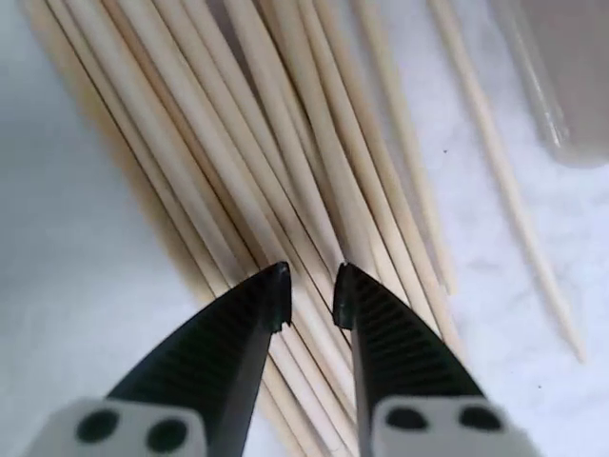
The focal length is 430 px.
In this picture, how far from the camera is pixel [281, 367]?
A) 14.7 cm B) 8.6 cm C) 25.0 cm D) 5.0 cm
A) 14.7 cm
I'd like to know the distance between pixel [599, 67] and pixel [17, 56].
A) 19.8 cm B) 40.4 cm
A) 19.8 cm
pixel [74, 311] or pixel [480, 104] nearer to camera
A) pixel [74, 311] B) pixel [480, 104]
A) pixel [74, 311]
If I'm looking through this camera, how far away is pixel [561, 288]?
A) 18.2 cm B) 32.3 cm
A) 18.2 cm
